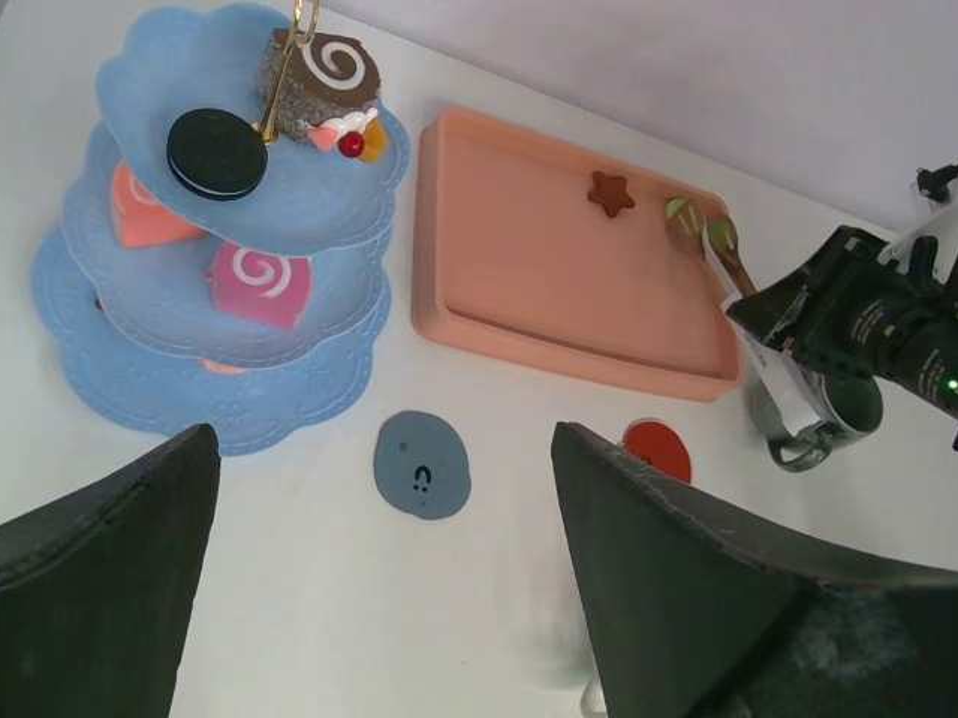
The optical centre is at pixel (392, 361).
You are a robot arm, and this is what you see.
Query: Determine where the black cookie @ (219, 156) lies with respect to the gripper's fingertips, reporting x, y, z in centimeters with camera axes x right, y down, z forward.
Result: [-7.9, -11.3, 14.9]
